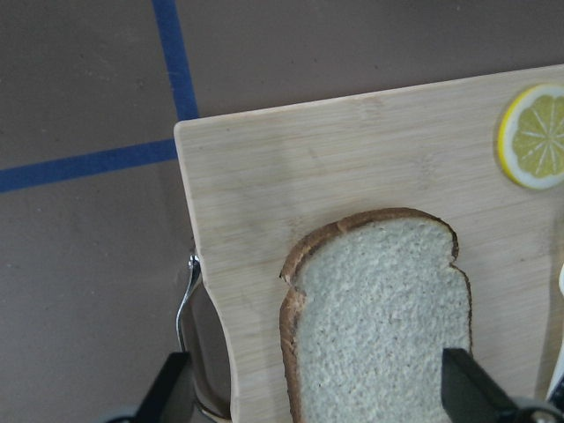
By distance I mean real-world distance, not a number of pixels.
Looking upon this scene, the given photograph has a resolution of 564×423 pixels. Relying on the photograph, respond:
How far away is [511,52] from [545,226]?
10.4 cm

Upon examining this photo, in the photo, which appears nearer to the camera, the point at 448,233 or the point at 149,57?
the point at 149,57

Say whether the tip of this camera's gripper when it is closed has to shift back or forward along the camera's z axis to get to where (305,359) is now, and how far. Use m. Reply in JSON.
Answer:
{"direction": "forward", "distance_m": 0.052}

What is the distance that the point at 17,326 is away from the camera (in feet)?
0.641

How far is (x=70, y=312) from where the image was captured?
200mm

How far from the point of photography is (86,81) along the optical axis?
0.183 m

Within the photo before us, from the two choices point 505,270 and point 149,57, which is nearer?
point 149,57

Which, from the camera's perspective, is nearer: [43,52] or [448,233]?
[43,52]

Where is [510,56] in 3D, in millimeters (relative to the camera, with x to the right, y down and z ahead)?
(127, -87, 228)

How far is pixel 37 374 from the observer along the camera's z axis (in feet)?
0.661

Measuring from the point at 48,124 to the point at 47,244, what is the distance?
0.055 metres

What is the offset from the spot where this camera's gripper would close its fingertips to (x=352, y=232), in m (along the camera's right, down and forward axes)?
(0.022, -0.047, 0.042)

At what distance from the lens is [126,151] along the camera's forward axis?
0.192m

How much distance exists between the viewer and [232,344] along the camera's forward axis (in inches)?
8.16

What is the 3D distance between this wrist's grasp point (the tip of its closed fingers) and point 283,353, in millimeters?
58

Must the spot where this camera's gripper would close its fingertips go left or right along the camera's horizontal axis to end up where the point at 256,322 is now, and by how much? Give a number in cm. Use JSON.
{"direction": "left", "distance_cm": 2.5}

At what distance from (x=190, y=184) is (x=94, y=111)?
2.14 inches

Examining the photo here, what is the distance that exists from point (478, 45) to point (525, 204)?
0.313 ft

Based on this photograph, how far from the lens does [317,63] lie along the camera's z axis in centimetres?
20.5

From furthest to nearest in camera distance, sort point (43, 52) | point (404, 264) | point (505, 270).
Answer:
1. point (505, 270)
2. point (404, 264)
3. point (43, 52)

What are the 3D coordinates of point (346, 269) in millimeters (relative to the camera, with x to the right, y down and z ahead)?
(32, 29, 206)

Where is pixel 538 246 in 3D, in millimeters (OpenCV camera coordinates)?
(155, 21, 248)

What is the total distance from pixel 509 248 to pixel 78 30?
25.4cm

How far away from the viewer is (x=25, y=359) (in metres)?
0.199

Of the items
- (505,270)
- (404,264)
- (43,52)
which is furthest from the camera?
(505,270)

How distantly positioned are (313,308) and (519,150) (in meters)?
0.145

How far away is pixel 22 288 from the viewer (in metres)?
0.193
